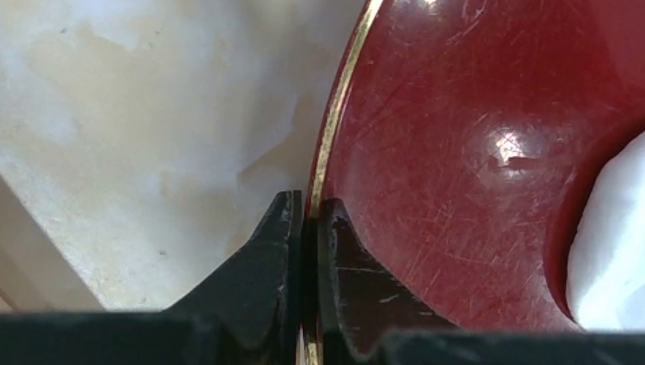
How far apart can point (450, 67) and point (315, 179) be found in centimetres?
4.5

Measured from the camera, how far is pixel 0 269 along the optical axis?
14.2cm

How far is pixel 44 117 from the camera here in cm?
13.3

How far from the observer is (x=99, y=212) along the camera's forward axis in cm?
14.3

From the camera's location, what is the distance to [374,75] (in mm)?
143

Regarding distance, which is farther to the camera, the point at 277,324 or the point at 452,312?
the point at 452,312

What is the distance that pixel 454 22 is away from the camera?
14.4cm

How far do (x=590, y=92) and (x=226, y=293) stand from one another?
122 mm

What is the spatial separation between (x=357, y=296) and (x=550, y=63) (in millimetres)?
100

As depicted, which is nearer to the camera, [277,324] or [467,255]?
[277,324]

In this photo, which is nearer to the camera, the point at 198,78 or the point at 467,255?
the point at 198,78

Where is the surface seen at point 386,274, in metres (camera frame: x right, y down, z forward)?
(0.010, 0.014, 0.095)

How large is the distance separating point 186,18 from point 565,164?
11.0 cm

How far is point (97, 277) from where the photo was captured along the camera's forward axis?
5.85 inches

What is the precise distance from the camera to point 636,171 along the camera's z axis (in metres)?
0.162

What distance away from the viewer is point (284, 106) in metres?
0.146

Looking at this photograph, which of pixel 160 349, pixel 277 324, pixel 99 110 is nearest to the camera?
pixel 160 349

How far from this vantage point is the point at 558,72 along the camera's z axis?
0.510ft

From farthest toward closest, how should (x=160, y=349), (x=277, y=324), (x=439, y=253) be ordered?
(x=439, y=253), (x=277, y=324), (x=160, y=349)

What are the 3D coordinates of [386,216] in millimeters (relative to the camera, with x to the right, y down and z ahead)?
(17, 9, 157)

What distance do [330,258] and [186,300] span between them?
27 millimetres

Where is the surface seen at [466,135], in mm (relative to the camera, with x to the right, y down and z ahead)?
(38, -13, 155)

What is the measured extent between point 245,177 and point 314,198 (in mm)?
23
